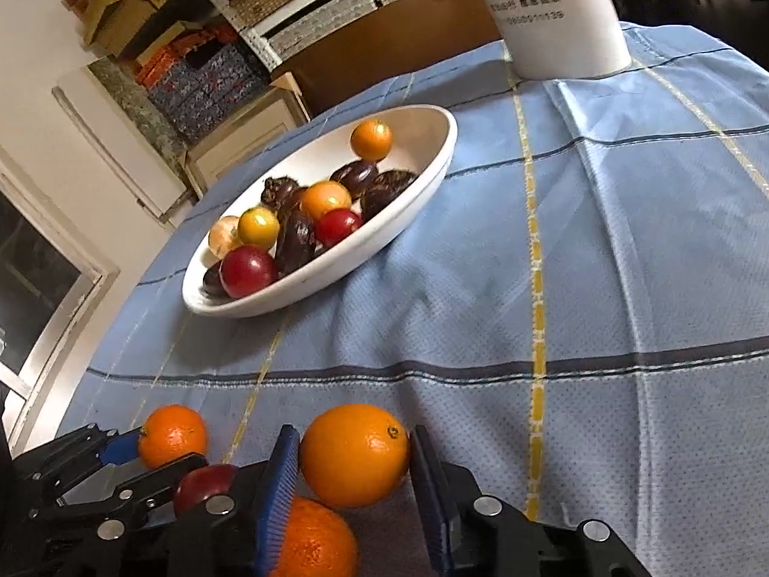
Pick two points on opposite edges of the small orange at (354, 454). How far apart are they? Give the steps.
Physical size ≈ 3.4 cm
Endpoints: (354, 403), (354, 509)
Apparent size = 509 - 403 = 106 px
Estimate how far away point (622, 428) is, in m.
0.10
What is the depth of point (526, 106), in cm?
25.5
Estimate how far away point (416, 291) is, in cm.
18.6
